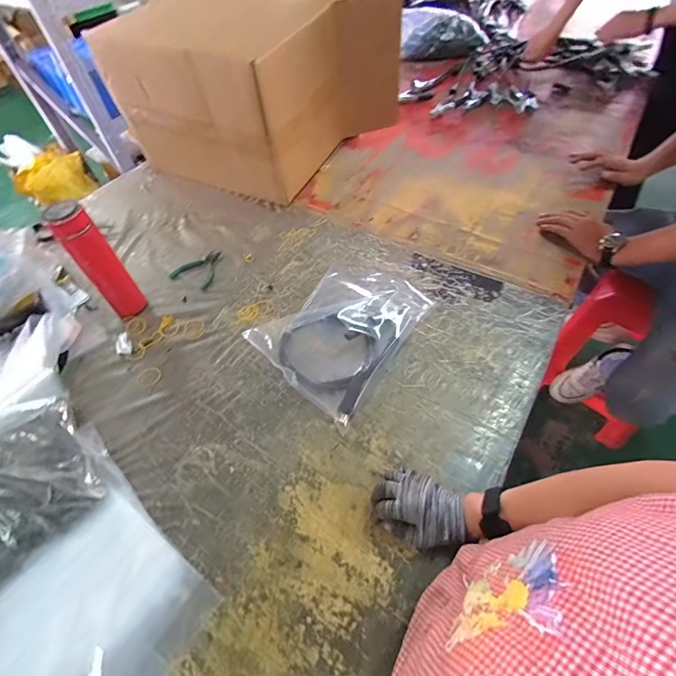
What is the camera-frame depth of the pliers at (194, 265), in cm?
86.3
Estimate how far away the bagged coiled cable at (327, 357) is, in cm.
70.1
